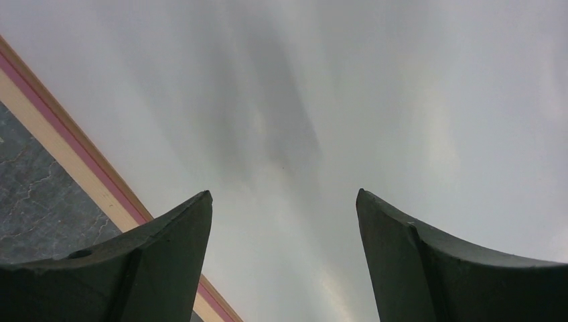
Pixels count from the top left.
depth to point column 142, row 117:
0.19 m
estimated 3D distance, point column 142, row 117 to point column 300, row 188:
0.12 m
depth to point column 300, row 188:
0.21 m
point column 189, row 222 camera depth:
0.11 m
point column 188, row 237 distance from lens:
0.11 m
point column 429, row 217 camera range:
0.21 m
